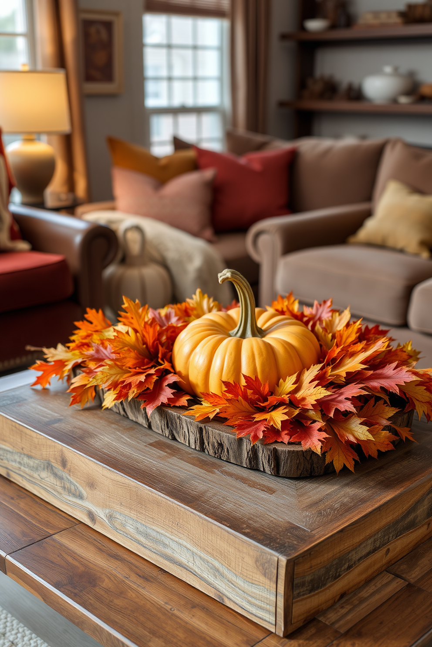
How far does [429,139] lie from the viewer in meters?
4.89

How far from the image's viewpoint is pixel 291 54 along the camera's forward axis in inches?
213

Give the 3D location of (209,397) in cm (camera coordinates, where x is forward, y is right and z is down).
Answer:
(111, -1, 13)

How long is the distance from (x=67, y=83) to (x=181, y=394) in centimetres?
321

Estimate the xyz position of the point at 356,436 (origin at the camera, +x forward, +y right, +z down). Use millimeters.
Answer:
(1024, 225, 182)

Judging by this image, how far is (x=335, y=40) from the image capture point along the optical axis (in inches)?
199

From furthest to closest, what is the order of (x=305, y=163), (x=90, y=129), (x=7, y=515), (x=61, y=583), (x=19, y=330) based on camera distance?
(x=90, y=129) > (x=305, y=163) > (x=19, y=330) > (x=7, y=515) > (x=61, y=583)

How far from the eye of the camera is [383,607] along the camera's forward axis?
3.02 feet

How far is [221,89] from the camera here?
5168 millimetres

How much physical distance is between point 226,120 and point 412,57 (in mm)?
1506

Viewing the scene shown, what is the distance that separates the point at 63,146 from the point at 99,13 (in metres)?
0.95

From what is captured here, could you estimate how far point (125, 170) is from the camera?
3.33 m

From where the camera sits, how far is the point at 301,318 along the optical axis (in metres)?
1.38

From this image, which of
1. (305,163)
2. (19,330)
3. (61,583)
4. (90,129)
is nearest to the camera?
(61,583)

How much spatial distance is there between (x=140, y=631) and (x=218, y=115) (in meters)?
4.85

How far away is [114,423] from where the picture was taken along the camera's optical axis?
4.06 feet

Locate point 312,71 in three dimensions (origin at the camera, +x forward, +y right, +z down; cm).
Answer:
(550, 83, -218)

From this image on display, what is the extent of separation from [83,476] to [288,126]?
494cm

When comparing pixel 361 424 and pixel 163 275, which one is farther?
pixel 163 275

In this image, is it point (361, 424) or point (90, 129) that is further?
point (90, 129)

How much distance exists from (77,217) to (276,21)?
118 inches

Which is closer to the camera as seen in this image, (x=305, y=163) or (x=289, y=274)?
(x=289, y=274)

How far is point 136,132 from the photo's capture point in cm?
455
